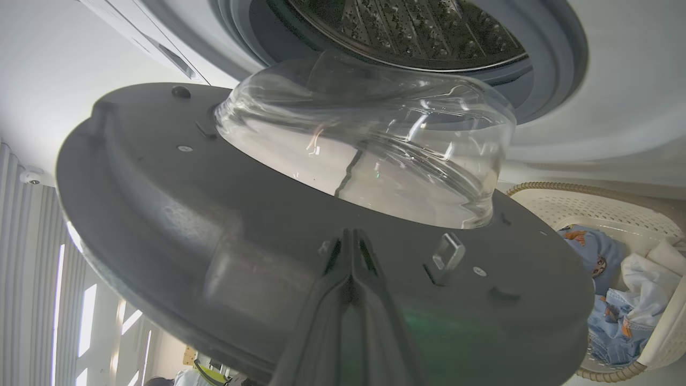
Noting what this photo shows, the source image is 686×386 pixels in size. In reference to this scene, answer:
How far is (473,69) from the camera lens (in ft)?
1.191

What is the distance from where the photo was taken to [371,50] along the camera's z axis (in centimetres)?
41.9

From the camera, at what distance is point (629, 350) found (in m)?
0.289

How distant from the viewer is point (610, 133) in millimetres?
227

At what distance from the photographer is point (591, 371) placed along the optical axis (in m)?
0.289

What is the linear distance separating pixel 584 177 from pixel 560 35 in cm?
34.2

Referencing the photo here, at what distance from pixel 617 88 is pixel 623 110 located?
3.8cm

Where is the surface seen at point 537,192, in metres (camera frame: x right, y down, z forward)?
(0.346, 0.004, 0.460)

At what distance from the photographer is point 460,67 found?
379mm

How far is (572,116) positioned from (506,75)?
0.111m

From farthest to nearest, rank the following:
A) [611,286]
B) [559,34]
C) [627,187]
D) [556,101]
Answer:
[611,286] → [627,187] → [556,101] → [559,34]

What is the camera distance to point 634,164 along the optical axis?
0.863 ft

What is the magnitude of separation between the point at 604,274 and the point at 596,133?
251mm

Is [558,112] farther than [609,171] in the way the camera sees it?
No

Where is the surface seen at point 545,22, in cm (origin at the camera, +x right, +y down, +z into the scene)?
(10.2, -8.3, 12.7)

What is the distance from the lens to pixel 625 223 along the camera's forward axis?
0.385 m

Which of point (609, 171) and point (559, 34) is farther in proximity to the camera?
point (609, 171)

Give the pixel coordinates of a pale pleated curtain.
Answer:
[21, 268]
